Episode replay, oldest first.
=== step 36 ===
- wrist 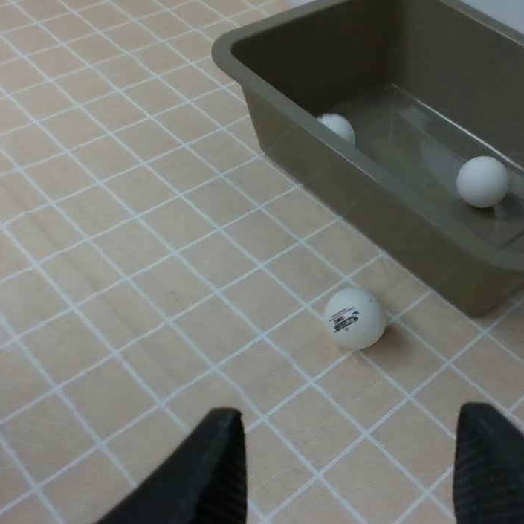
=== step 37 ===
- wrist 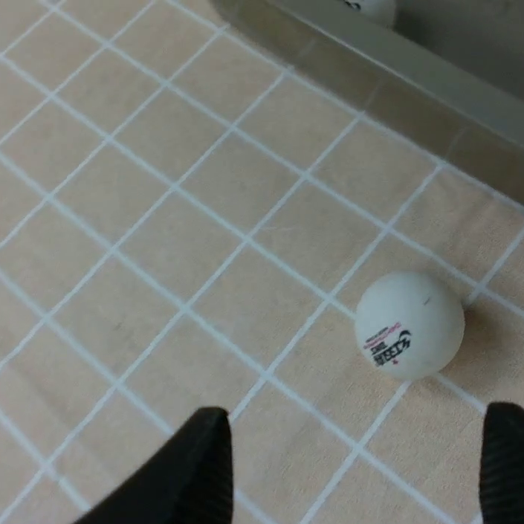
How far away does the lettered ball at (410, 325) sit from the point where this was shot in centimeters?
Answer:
approx. 23 centimetres
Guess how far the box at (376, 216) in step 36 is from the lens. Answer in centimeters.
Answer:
approx. 48 centimetres
